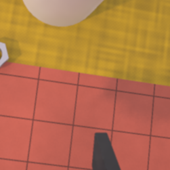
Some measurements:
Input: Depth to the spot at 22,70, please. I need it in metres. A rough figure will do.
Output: 0.24 metres
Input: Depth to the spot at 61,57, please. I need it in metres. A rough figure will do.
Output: 0.25 metres
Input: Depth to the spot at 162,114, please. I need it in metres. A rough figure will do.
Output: 0.27 metres
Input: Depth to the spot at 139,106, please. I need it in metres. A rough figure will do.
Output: 0.27 metres
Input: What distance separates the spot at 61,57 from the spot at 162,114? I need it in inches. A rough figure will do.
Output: 4 inches
